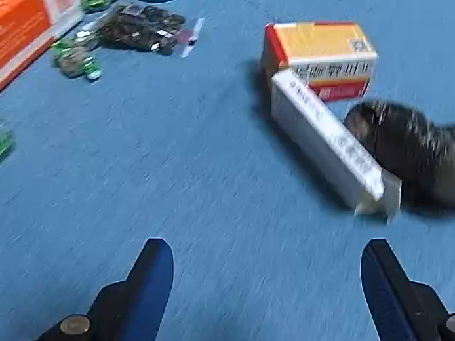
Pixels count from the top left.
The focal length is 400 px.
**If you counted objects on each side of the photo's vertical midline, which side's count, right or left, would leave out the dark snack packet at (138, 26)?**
right

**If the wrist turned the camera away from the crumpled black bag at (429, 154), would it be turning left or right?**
left

